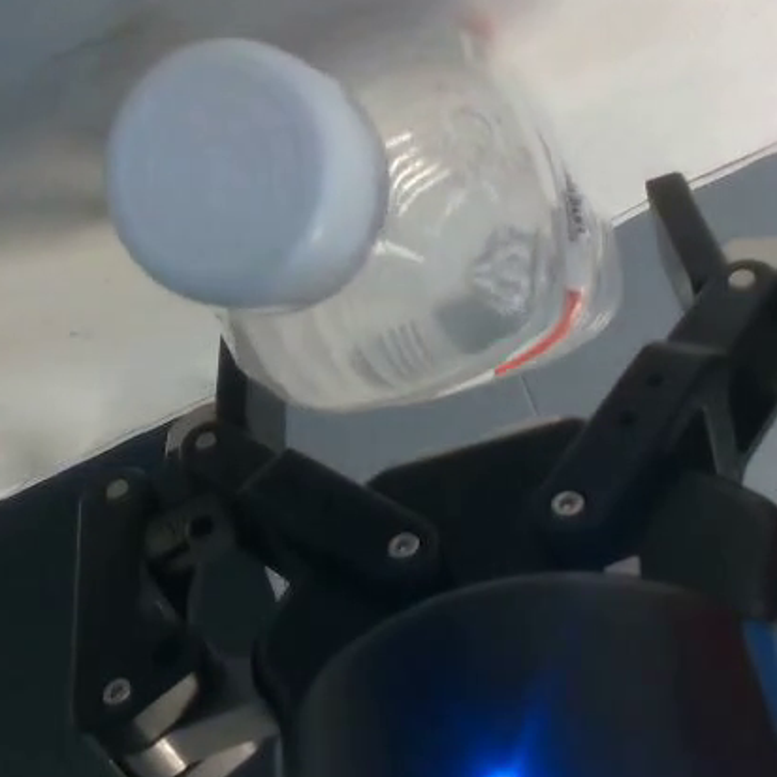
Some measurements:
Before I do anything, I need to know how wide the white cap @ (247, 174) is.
Roughly 3.5 cm
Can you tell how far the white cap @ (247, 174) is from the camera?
Roughly 13.5 cm
